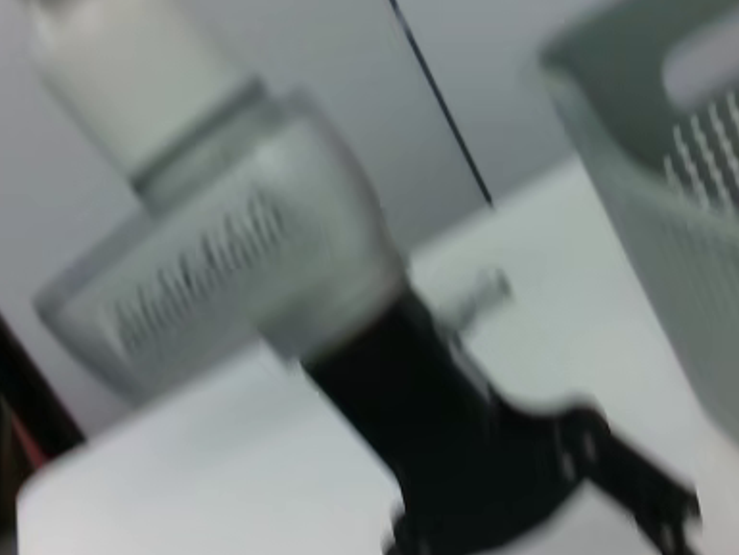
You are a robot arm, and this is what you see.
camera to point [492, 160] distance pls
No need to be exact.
98cm
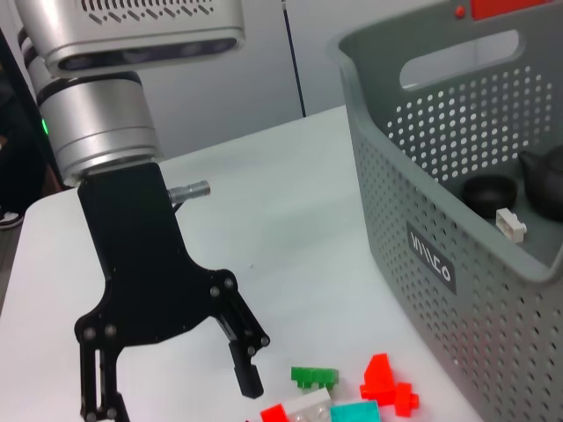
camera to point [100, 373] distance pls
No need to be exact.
27cm
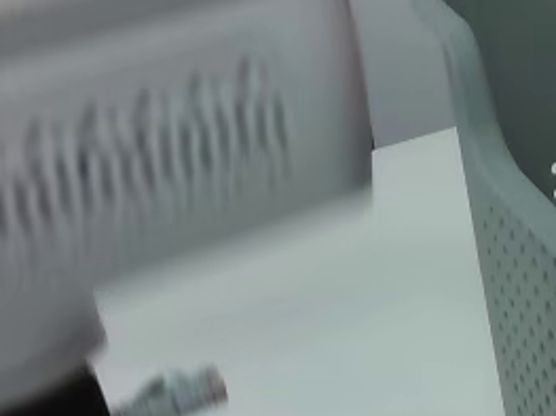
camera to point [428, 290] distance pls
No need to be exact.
64cm
